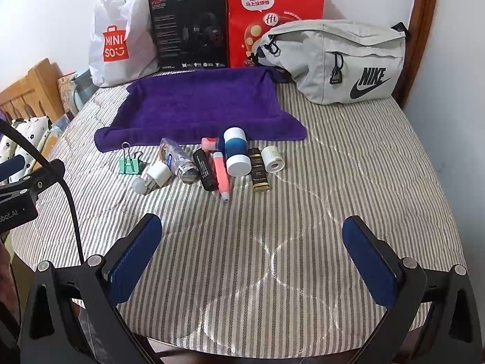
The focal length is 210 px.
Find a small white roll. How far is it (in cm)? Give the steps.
Pixel: (274, 161)
Endpoints: (268, 146), (277, 171)
Apparent size = sqrt((277 - 268)^2 + (171 - 146)^2) = 27 px
Physical size ≈ 4.1 cm
Distance = focal length * physical size / apparent size = 210 * 4.1 / 27 = 31.9 cm
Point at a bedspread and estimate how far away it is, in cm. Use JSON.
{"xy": [254, 275], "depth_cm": 22.1}
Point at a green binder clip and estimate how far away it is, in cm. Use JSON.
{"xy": [130, 165], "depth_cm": 31.5}
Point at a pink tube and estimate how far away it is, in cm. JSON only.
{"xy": [218, 157], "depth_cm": 33.0}
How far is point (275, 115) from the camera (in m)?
0.359
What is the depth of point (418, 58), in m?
0.469
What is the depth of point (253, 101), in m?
0.443
